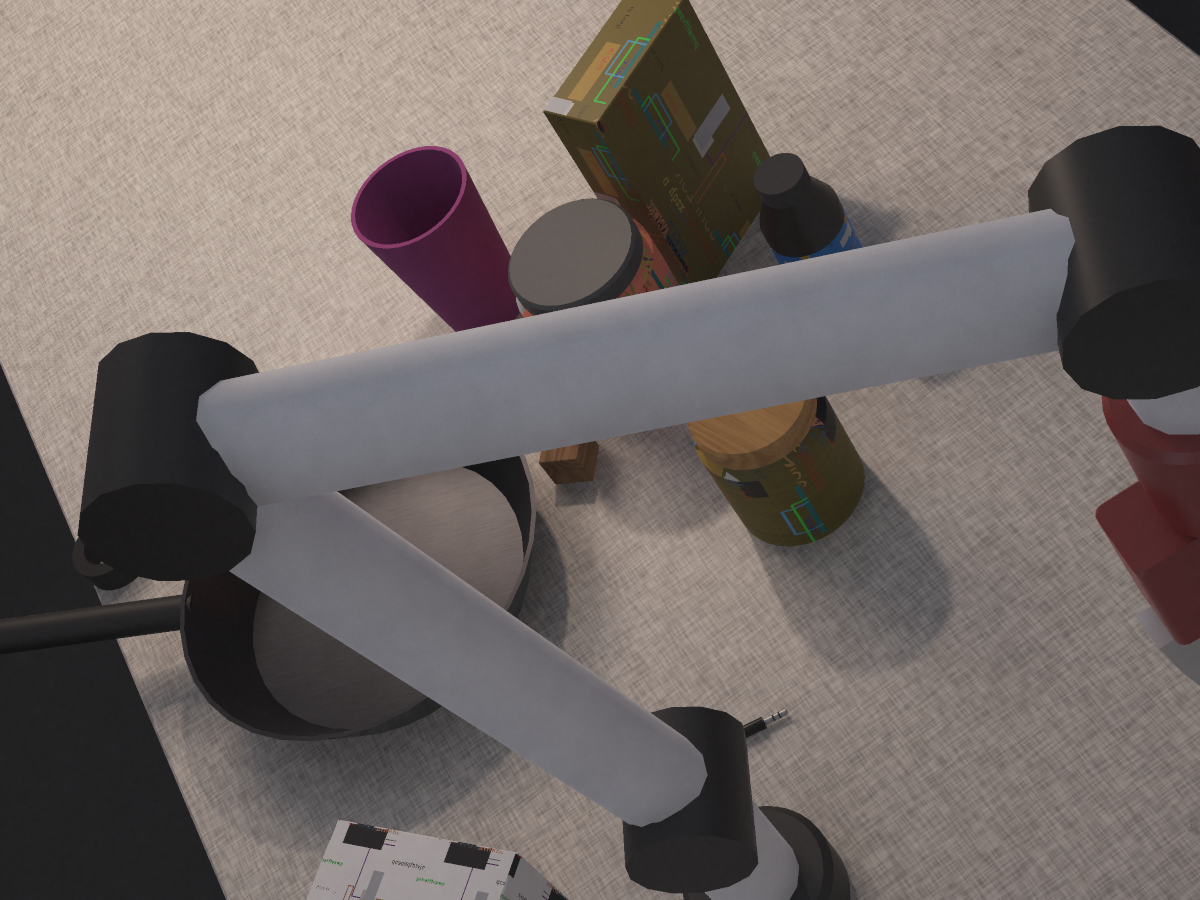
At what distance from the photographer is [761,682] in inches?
45.13

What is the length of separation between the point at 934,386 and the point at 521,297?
0.243 metres

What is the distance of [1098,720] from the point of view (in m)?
1.055

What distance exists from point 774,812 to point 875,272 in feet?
1.480

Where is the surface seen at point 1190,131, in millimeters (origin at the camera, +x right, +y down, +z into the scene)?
(347, -187, 1234)

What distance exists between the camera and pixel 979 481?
1.161 meters

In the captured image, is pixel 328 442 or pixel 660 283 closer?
pixel 328 442

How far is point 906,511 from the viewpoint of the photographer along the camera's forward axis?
1169 mm

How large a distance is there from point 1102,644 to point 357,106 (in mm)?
740

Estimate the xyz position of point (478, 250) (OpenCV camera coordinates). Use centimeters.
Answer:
(-7.6, -12.5, 131.4)

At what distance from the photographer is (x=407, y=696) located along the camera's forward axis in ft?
4.046

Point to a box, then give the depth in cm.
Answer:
(664, 134), 123.9 cm

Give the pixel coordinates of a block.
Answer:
[570,463]

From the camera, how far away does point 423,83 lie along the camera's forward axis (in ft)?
5.055

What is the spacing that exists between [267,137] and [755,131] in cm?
44.2

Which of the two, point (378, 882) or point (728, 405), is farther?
point (378, 882)

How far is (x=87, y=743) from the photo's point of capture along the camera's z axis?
241.2 centimetres

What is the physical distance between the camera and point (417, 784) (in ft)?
3.941

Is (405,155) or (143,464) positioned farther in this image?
(405,155)
